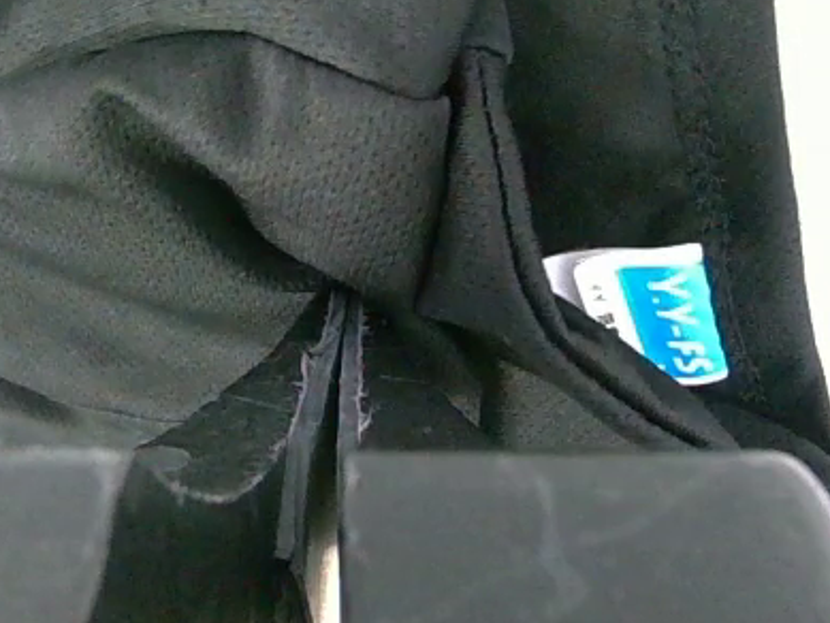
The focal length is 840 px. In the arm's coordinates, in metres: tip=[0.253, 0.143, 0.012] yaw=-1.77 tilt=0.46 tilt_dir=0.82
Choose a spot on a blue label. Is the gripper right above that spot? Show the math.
Blue label: at (668, 295)
Going straight down, the gripper lands at: (350, 304)
Offset right in the picture ≈ 0.051 m
Offset up in the picture ≈ 0.020 m
Picture right, in the arm's axes = (cos(yaw), sin(yaw)) = (cos(-1.77), sin(-1.77)) = (-0.198, -0.980)
Picture up, in the arm's axes = (-sin(yaw), cos(yaw)) = (0.980, -0.198)
Move = offset right × picture right + offset up × picture up = 0.051 × (-0.198, -0.980) + 0.020 × (0.980, -0.198) = (0.010, -0.054) m
Goal = tip + move = (0.253, 0.143) + (0.010, -0.054) = (0.263, 0.089) m
Distance to move = √(0.010² + (-0.054)²) = 0.055 m
Lined up (within 0.02 m)? 0.055 ≥ 0.02, so no
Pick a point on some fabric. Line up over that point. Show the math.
Fabric: at (114, 22)
Going straight down, the gripper lands at: (350, 304)
Offset right in the picture ≈ -0.019 m
Offset up in the picture ≈ 0.060 m
Picture right, in the arm's axes = (cos(yaw), sin(yaw)) = (cos(-1.77), sin(-1.77)) = (-0.198, -0.980)
Picture up, in the arm's axes = (-sin(yaw), cos(yaw)) = (0.980, -0.198)
Move = offset right × picture right + offset up × picture up = -0.019 × (-0.198, -0.980) + 0.060 × (0.980, -0.198) = (0.063, 0.007) m
Goal = tip + move = (0.253, 0.143) + (0.063, 0.007) = (0.316, 0.150) m
Distance to move = √(0.063² + 0.007²) = 0.063 m
Lined up already (within 0.02 m)? 0.063 ≥ 0.02, so no
